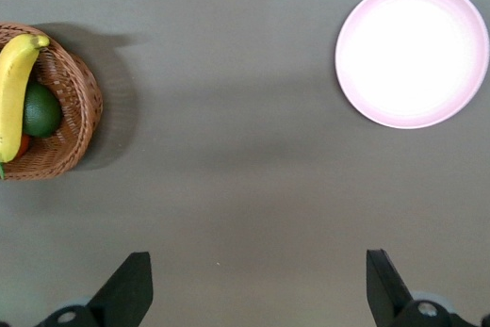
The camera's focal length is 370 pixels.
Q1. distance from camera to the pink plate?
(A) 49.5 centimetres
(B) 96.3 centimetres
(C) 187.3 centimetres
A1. A

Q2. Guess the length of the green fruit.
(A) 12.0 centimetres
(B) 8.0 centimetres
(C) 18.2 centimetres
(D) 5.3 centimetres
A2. B

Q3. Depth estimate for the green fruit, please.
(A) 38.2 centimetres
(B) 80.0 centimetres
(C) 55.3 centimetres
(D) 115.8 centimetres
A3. C

